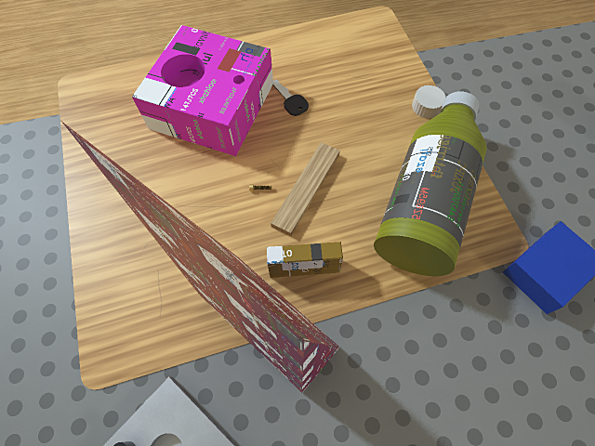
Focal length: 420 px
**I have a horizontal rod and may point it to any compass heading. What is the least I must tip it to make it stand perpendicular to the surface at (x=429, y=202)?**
approximately 83°

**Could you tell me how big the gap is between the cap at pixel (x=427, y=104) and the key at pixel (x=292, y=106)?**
approximately 10.1 centimetres

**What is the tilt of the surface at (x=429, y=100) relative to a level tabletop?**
approximately 0°

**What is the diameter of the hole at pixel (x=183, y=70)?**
approximately 3.9 centimetres

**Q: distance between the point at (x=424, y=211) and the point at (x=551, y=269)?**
approximately 11.1 centimetres

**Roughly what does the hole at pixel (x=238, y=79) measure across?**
approximately 1.0 centimetres

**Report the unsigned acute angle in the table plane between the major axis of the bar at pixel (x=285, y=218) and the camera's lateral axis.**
approximately 62°

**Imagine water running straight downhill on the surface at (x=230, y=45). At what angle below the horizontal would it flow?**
approximately 0°

